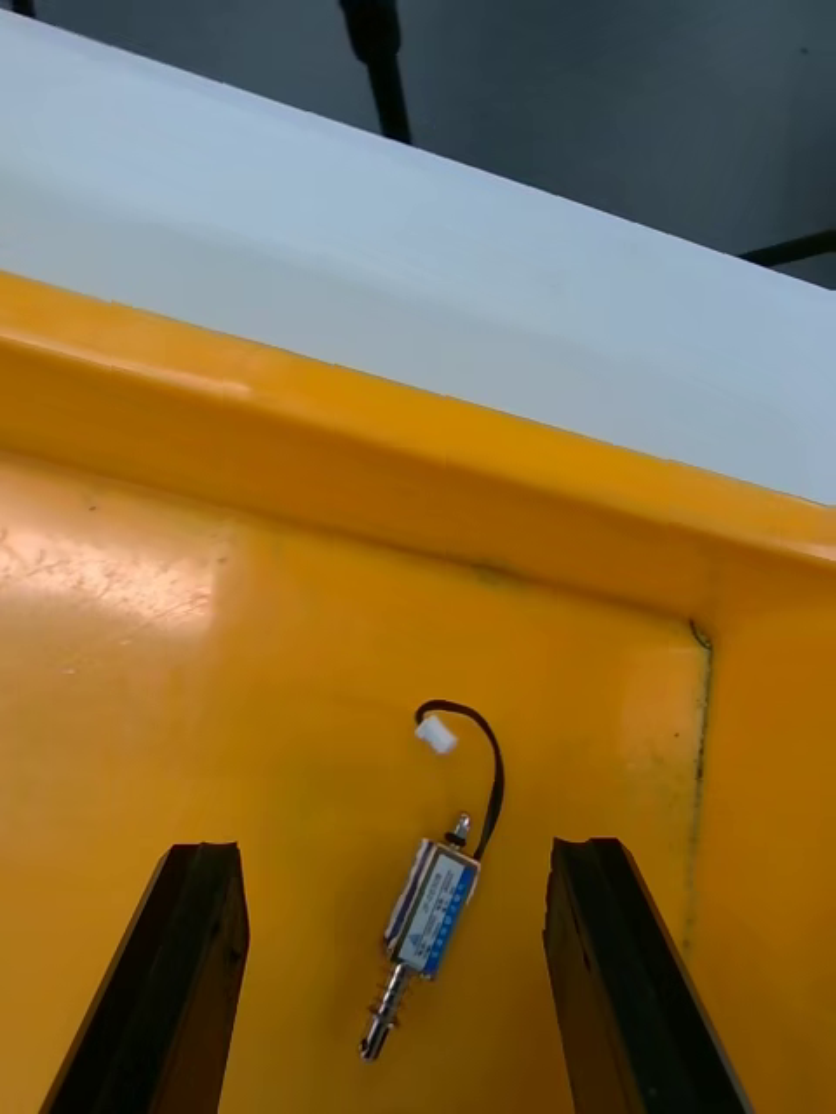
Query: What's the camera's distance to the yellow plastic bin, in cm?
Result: 19.5cm
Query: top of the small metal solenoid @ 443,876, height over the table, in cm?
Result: 1.7cm
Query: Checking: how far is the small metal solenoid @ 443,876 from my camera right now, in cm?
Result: 17.3cm
